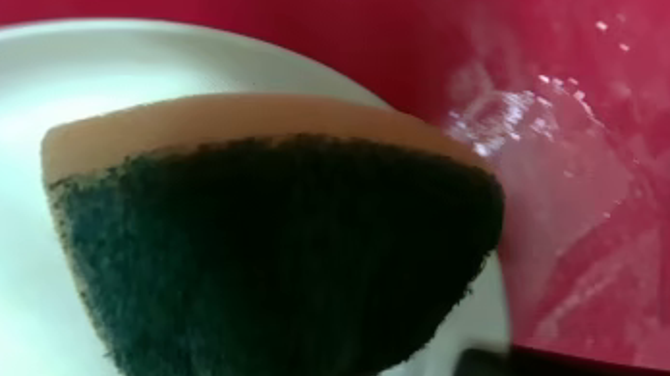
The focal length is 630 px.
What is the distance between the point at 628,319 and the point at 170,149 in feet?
0.611

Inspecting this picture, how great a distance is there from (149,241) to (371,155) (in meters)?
0.029

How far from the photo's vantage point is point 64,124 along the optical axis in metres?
0.118

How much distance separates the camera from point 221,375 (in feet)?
0.242

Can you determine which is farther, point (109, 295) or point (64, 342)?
point (64, 342)

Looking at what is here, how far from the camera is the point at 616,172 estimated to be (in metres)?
0.189

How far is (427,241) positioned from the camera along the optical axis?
83 mm

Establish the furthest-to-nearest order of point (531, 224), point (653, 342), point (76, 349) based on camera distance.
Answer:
point (653, 342)
point (531, 224)
point (76, 349)

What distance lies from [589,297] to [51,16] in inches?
6.73

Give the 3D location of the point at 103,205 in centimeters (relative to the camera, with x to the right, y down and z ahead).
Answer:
(-2.7, 0.2, 7.0)

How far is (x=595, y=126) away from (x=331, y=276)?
13.0 centimetres

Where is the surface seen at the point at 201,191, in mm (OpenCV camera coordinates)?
(-15, 0, 70)

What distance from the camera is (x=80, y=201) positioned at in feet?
0.229

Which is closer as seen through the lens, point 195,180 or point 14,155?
point 195,180

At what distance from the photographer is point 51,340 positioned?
0.133m

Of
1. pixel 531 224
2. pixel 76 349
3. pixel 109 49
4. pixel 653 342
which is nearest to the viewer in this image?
pixel 109 49

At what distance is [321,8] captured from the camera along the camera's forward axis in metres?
0.139

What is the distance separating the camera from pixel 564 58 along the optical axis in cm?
17.0

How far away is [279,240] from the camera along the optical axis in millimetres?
73

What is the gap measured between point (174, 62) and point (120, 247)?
59mm

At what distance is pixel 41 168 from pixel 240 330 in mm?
67

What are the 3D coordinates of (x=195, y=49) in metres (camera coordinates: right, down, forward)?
(-0.027, -0.027, 0.121)

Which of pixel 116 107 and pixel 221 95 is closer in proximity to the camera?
pixel 221 95
